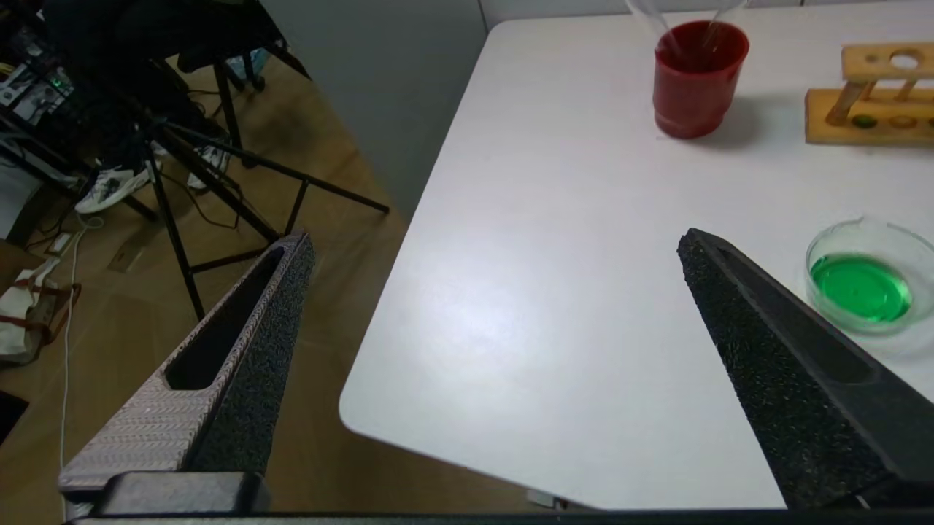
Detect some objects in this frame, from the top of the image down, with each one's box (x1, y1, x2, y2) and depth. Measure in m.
1. red plastic cup: [653, 20, 749, 139], 0.437 m
2. wooden test tube rack: [806, 43, 934, 147], 0.458 m
3. black tripod: [136, 111, 390, 319], 1.211 m
4. white sneaker: [188, 137, 231, 190], 2.004 m
5. white sneaker: [74, 167, 149, 214], 1.631 m
6. glass petri dish: [806, 217, 934, 335], 0.393 m
7. white bag: [0, 257, 72, 364], 1.809 m

